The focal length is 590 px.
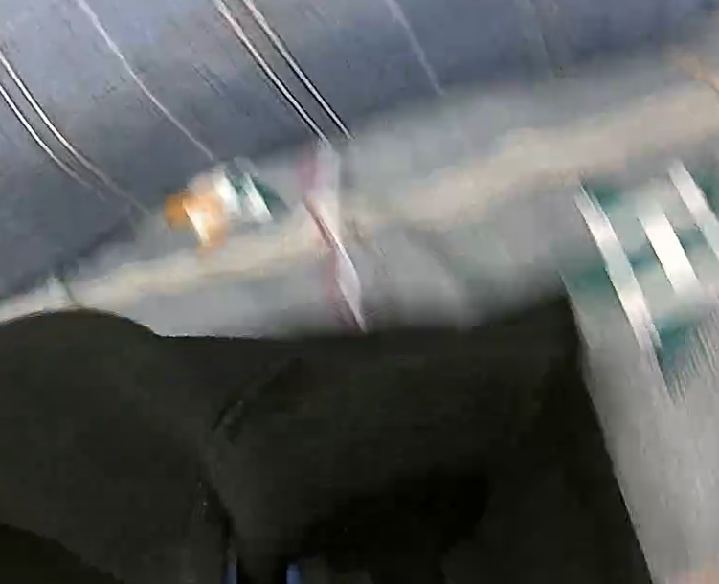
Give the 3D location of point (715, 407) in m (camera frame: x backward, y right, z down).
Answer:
(-0.167, 0.120, 0.034)

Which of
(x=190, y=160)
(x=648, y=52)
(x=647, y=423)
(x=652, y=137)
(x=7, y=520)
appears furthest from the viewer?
(x=190, y=160)

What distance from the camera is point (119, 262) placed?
1.231ft

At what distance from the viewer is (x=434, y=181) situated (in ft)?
0.931

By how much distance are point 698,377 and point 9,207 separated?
438 millimetres

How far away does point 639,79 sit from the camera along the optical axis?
0.955 feet

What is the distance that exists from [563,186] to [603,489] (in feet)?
0.455

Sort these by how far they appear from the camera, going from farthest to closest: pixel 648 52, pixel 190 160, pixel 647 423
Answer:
pixel 190 160 > pixel 648 52 > pixel 647 423

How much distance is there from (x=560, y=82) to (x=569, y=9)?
0.051 m

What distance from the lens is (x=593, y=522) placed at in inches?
5.99

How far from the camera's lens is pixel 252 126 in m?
0.362

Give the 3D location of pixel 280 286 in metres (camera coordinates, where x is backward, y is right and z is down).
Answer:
(-0.280, -0.038, -0.003)

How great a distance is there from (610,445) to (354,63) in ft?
0.850

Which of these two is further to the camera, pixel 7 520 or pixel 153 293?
pixel 153 293

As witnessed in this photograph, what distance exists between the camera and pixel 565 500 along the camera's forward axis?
155 millimetres

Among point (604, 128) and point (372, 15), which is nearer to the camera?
point (604, 128)

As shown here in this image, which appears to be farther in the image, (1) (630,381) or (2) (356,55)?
(2) (356,55)

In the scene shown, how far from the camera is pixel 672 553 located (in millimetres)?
147

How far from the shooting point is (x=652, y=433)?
17.2 cm

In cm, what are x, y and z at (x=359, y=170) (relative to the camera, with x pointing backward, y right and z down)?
(-31.0, 0.1, -6.4)

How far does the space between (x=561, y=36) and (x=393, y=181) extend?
0.508ft

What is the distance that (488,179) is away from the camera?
0.272 metres

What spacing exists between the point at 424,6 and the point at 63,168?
263 mm
